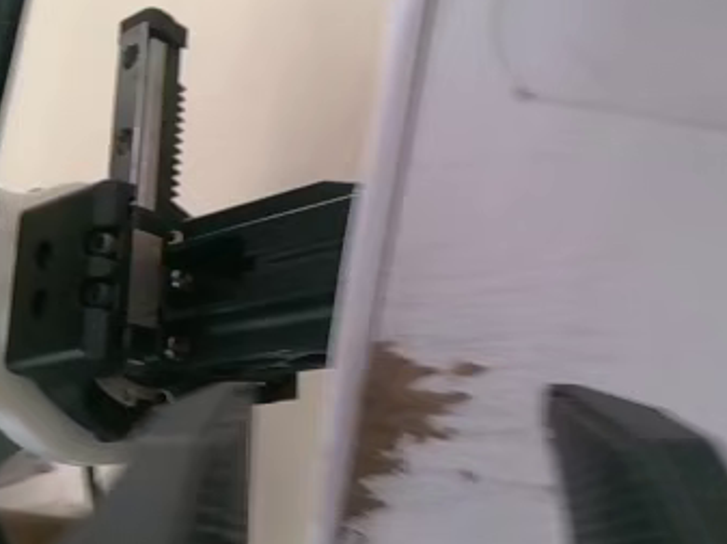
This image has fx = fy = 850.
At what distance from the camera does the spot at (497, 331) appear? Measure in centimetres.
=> 12.4
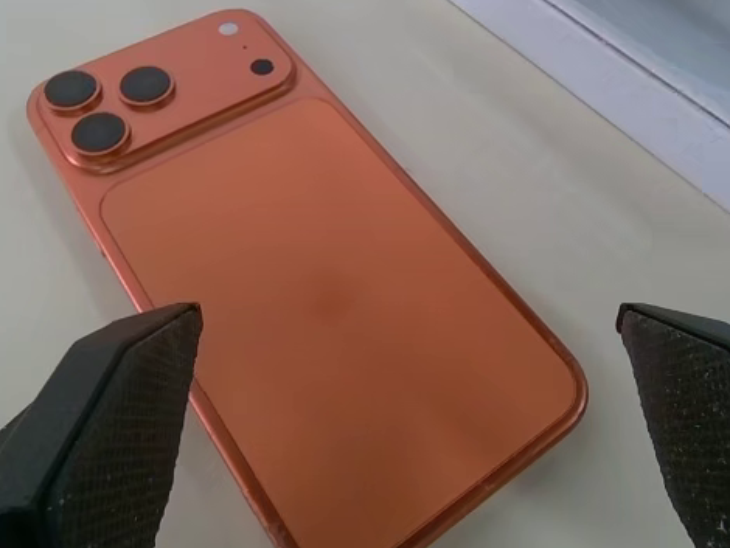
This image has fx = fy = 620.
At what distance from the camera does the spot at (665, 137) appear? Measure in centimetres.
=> 18.8
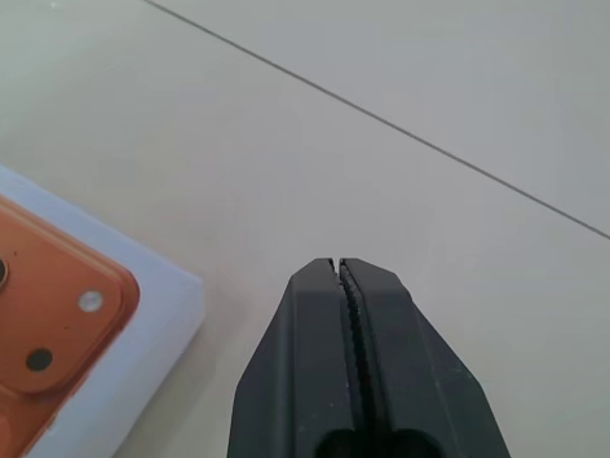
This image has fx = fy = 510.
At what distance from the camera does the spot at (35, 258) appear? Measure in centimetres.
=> 14.6
